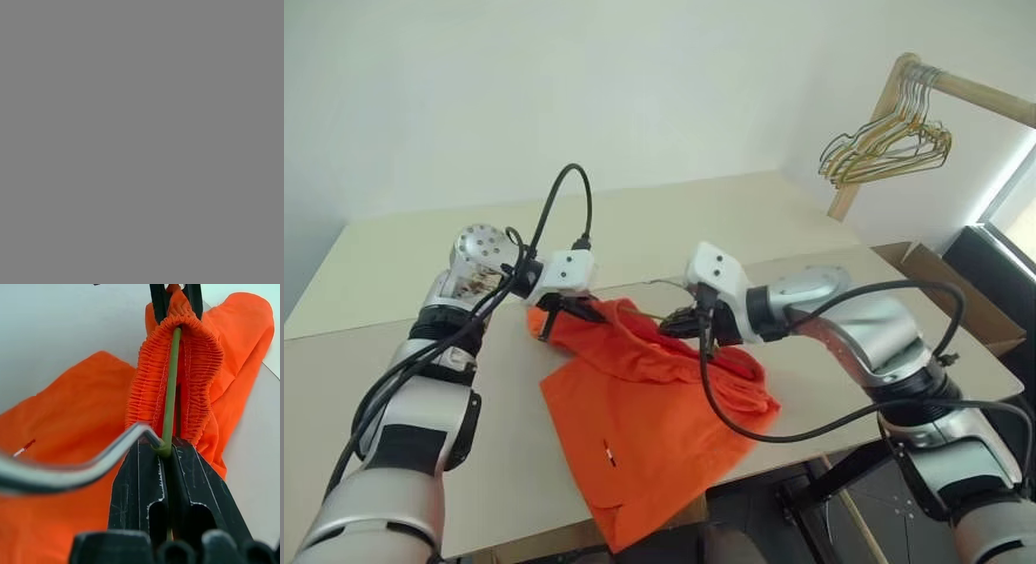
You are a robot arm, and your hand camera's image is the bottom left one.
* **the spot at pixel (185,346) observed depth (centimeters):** 12.8
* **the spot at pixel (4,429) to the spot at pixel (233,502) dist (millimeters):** 255
